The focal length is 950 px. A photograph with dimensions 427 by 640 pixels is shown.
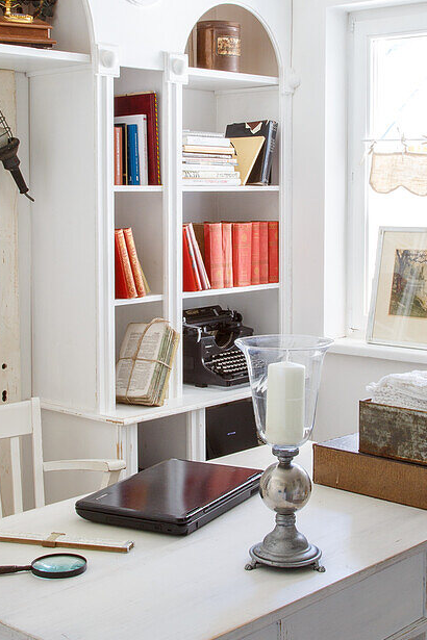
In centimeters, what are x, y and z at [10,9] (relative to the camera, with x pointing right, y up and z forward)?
(-64, 98, 296)

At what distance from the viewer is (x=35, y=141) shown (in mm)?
3379

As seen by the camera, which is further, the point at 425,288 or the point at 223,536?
the point at 425,288

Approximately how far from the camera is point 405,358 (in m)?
3.63

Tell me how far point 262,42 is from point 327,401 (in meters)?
1.56

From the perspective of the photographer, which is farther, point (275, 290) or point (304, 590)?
point (275, 290)

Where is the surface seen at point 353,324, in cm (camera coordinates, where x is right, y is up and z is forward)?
(59, -2, 399)

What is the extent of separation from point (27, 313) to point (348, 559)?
75.5 inches

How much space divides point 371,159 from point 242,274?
0.71 metres

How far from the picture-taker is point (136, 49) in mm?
3264

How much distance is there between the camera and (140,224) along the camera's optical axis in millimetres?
3537

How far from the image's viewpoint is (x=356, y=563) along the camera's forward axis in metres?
1.86

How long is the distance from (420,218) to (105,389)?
4.67ft

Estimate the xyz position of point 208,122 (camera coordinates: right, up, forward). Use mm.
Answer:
(-21, 870, 4147)

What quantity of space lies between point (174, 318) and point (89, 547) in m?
1.64

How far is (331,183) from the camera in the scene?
3848 mm

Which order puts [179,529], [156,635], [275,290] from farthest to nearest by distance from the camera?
[275,290]
[179,529]
[156,635]

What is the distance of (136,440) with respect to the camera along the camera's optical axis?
3347 millimetres

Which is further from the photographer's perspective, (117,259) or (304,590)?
(117,259)

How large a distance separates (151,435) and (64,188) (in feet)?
3.36

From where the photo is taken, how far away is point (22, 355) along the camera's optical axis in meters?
3.49

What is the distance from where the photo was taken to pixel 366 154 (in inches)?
152

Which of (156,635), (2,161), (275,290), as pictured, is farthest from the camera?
(275,290)
